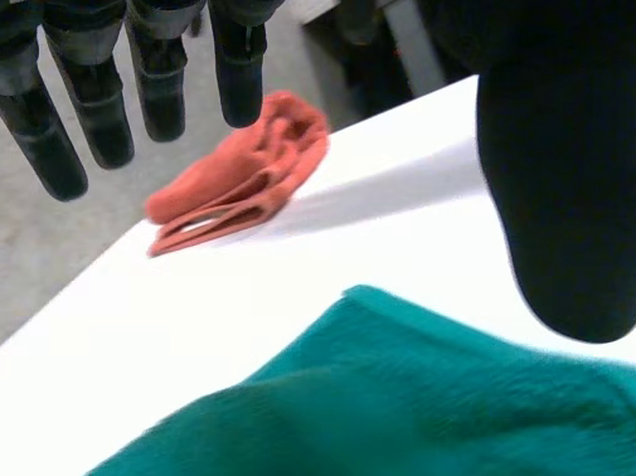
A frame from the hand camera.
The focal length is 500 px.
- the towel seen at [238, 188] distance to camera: 0.54m.
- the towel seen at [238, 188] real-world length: 0.27m.
